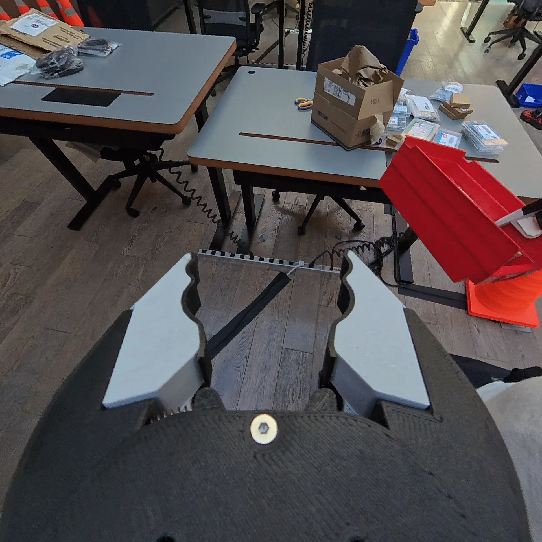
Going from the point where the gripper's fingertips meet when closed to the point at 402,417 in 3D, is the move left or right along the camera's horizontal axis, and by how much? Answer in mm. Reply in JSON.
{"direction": "right", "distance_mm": 33}

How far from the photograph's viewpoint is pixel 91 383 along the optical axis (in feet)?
0.208

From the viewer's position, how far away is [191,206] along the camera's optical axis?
5.655 ft

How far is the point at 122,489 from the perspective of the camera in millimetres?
42

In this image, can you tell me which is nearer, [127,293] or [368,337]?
[368,337]

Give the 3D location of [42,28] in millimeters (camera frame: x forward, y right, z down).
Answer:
(959, -963, -1020)

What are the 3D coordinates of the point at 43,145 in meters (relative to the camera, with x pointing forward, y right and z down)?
(1.315, -1.316, -0.726)

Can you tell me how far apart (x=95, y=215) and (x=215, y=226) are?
2.960 ft

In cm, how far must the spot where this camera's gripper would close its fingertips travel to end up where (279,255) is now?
135.1

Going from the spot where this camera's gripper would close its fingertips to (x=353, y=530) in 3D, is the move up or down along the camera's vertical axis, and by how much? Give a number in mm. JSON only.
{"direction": "down", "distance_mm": 57}

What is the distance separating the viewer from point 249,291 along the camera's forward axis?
1.373 meters

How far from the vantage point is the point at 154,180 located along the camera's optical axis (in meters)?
1.744

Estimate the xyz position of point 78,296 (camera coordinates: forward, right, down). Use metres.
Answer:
(1.361, -1.155, 0.153)

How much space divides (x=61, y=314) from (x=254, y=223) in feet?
4.182

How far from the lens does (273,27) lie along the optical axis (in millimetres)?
3702

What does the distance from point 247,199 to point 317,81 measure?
70.0 centimetres

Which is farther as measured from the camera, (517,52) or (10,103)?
(517,52)

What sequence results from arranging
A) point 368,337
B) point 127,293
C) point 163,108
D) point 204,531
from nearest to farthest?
point 204,531, point 368,337, point 163,108, point 127,293

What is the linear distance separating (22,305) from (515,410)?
6.750 ft

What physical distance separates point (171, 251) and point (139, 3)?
1257 millimetres

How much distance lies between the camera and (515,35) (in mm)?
3028

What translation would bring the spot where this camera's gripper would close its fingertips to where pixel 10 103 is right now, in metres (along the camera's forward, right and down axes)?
(0.626, -0.892, -0.561)

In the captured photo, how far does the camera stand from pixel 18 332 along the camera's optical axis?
1.257 m

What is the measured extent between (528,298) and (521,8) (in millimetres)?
4106

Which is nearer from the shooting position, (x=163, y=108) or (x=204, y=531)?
(x=204, y=531)

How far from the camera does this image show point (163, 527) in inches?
1.51

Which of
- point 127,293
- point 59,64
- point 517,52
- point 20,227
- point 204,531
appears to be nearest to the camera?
point 204,531
